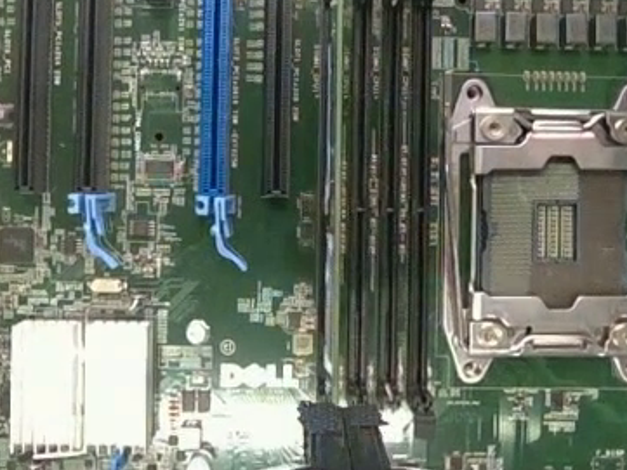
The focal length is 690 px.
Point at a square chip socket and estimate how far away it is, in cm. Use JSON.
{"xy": [561, 267], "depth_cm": 23.3}
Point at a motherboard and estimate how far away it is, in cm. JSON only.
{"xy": [391, 99], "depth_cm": 23.4}
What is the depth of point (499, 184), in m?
0.233
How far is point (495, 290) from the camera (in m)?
0.232
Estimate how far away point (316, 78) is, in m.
0.235
